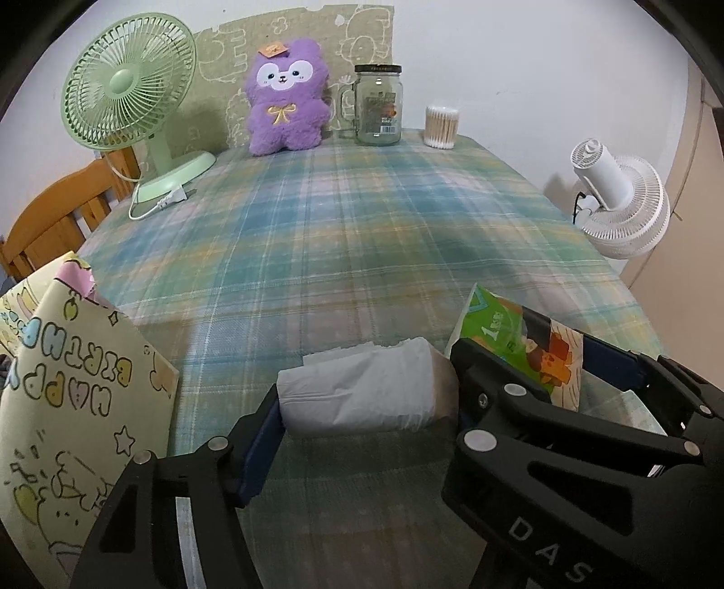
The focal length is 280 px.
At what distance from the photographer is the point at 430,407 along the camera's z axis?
3.35 inches

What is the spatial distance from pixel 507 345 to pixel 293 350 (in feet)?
0.36

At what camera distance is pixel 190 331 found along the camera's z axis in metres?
0.16

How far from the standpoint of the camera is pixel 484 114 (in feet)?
1.42

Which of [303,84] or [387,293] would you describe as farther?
[303,84]

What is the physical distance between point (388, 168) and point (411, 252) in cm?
17.6

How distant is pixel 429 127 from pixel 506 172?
0.486 ft

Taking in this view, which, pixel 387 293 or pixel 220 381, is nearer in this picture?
pixel 220 381

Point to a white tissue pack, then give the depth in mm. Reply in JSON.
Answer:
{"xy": [362, 389], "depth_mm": 94}

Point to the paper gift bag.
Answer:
(68, 385)

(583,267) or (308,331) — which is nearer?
(308,331)

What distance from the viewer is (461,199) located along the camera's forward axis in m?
0.26

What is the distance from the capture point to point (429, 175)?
301 mm

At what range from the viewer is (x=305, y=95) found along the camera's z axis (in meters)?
0.32

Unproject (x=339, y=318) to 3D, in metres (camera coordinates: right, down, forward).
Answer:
(-0.015, 0.001, 0.164)

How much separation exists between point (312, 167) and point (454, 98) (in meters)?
0.35

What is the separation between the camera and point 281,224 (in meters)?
0.23

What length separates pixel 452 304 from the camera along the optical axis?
0.556ft

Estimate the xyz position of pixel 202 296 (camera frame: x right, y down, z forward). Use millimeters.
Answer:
(-117, -15, 177)
